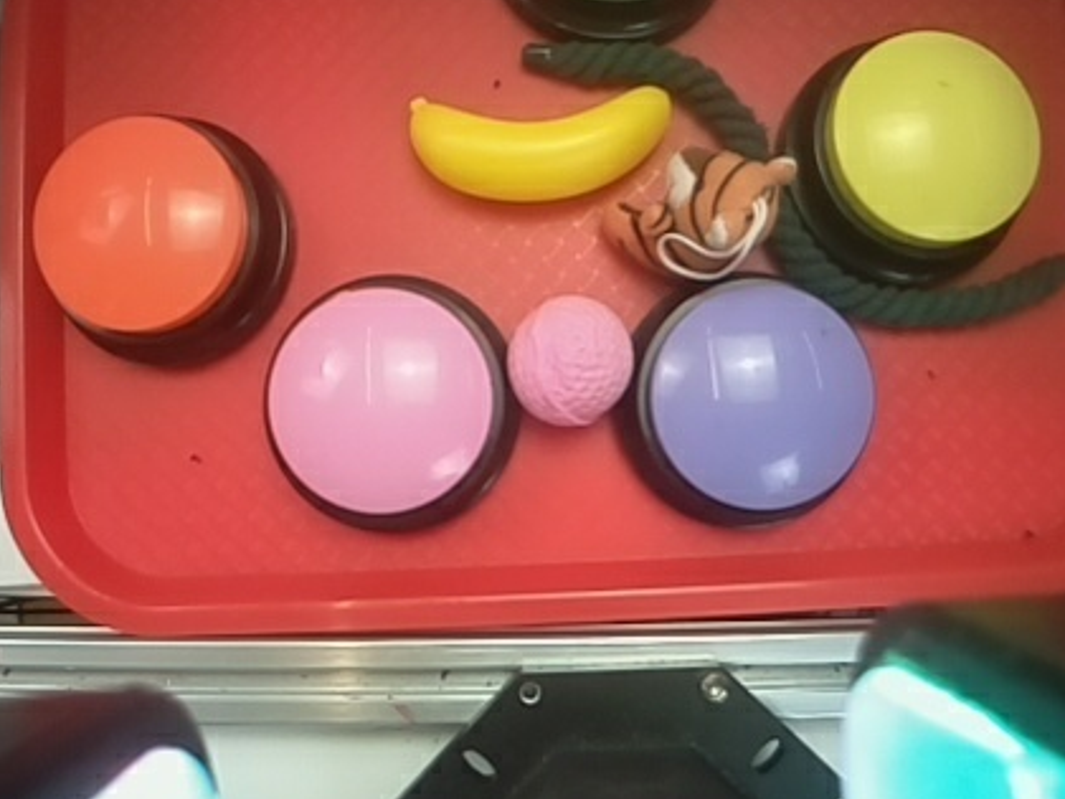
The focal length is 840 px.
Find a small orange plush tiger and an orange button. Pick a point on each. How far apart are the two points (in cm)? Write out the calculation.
Small orange plush tiger: pixel (711, 224), depth: about 23.9 cm
Orange button: pixel (140, 224), depth: about 25.5 cm
Offset across the image: about 17.3 cm
Depth offset = 25.5 - 23.9 = 1.6 cm
Distance = sqrt(offset across the image^2 + depth offset^2) = sqrt(17.3^2 + 1.6^2) = 17.4 cm
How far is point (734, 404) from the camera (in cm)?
25.8
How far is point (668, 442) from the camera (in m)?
0.260
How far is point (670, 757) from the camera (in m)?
0.255
